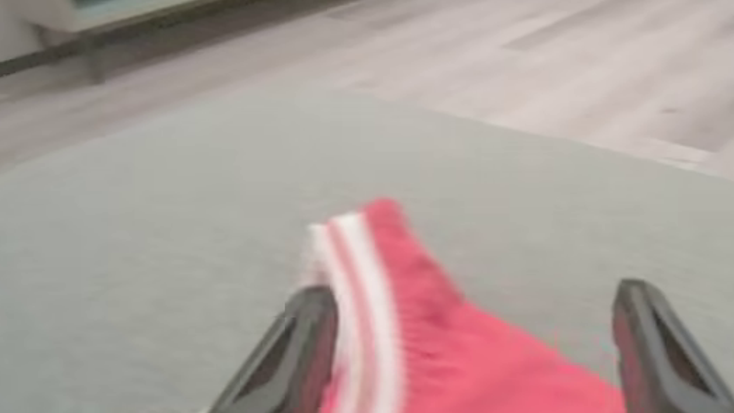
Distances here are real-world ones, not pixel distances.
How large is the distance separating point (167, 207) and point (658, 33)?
1.681 meters

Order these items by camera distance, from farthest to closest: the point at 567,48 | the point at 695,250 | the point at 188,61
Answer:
the point at 188,61
the point at 567,48
the point at 695,250

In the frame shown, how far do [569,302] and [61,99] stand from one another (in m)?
1.902

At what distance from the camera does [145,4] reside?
1.997 meters

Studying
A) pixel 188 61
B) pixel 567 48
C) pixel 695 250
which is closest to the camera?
pixel 695 250

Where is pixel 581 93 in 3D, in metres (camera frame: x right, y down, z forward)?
(0.464, -0.245, 1.468)

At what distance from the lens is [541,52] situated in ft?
5.703

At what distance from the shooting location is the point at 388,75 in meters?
1.737

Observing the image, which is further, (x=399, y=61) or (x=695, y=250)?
(x=399, y=61)

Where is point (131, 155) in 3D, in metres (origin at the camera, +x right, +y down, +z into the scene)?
(-0.157, -0.034, 0.498)

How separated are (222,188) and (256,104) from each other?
0.522 feet

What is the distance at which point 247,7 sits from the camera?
2.544 m

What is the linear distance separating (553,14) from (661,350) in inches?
82.04

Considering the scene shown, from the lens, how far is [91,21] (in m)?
1.933

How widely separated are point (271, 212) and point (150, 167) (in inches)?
5.22

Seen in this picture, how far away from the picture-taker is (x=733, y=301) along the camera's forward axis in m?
0.247

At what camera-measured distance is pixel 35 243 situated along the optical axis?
39.8 centimetres

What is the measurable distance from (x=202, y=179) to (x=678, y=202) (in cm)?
27.3

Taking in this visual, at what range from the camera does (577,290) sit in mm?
270

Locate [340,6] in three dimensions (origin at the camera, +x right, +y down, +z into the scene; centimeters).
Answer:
(-8.2, -67.2, 241.8)

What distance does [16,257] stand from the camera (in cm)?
38.6

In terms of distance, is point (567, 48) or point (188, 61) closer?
point (567, 48)
